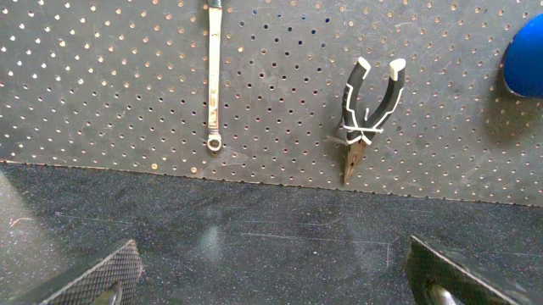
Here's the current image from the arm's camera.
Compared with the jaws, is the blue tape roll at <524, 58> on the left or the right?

Right.

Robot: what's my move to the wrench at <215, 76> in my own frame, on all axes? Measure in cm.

7.4 centimeters left, 1.2 centimeters up and 24.6 centimeters forward.

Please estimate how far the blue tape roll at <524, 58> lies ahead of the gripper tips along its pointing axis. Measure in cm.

25.1 centimeters.

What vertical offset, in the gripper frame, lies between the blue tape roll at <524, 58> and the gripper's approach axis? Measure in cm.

3.5 centimeters up.

